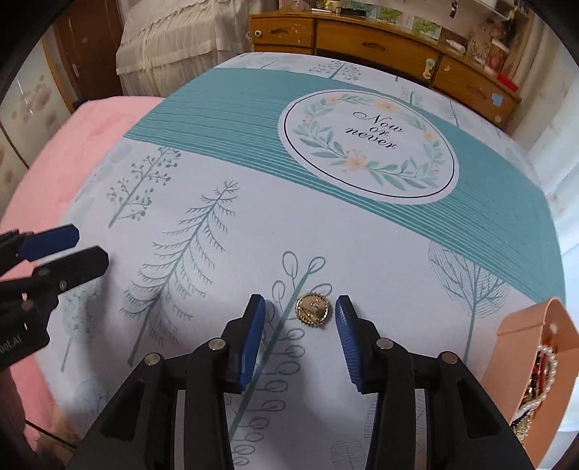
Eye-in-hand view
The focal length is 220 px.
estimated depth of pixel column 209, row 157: 18.0 cm
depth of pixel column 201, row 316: 12.2 cm
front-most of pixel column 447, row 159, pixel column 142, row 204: pixel column 142, row 204
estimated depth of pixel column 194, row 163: 17.7 cm
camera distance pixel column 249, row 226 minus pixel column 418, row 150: -4.1 cm
